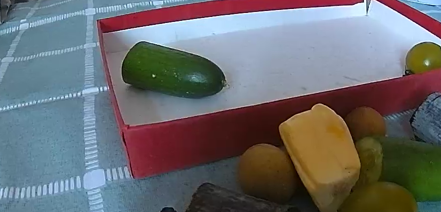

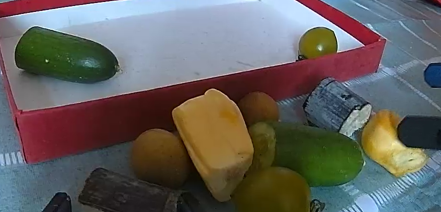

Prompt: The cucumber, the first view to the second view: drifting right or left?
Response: left

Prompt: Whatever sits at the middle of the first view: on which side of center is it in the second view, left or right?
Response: left

